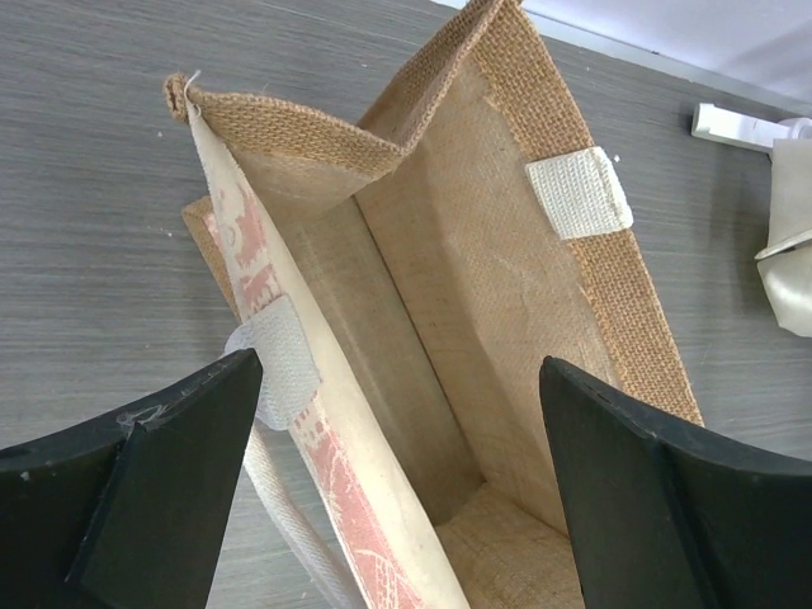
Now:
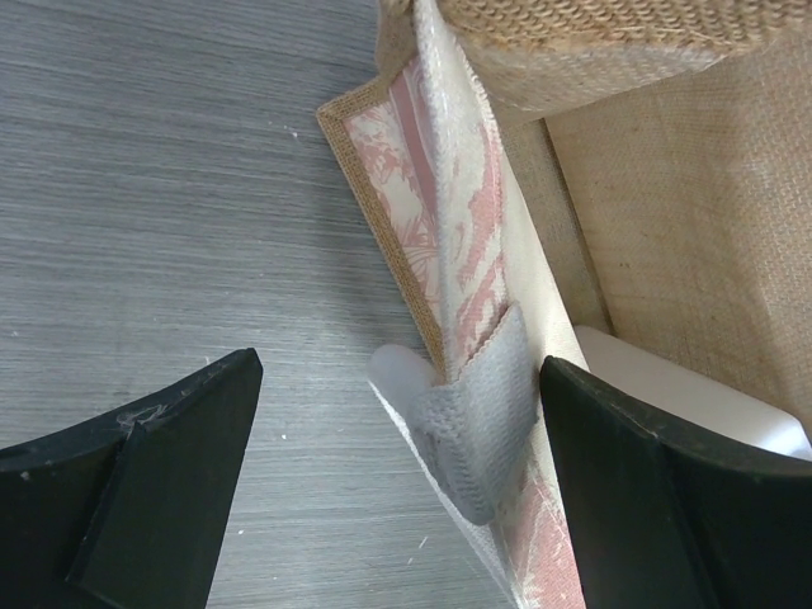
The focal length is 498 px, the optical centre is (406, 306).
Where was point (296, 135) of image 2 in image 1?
[170, 234]
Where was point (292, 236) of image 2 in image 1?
[171, 313]
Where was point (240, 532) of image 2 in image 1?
hidden
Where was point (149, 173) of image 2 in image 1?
[47, 271]
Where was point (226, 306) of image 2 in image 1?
[117, 374]
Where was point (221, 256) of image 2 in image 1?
[111, 333]
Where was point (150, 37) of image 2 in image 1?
[48, 171]
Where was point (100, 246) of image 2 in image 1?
[4, 333]
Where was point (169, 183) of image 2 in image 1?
[65, 278]
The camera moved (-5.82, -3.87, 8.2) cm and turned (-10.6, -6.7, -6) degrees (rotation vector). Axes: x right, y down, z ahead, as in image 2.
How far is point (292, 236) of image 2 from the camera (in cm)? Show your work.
Match in image 1: (171, 313)
Lens distortion: small
With the camera's turn undone = (171, 313) rotated by (10.6, 6.7, 6) degrees = (240, 201)
Disparity in x = 240 - 292 = -52 px
Pixels from centre = 240 - 406 = -166 px
Depth = (focal length × move right - pixels from centre × move ahead) / disparity = (498 × (-5.82) - (-166) × 8.2) / (-52) = (-2898.36 - (-1361.2)) / (-52) = -1537.16 / (-52) = 29.6 cm
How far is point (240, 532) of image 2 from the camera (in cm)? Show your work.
Match in image 1: hidden, so can't triangulate
Estimated depth ≈ 32.7 cm
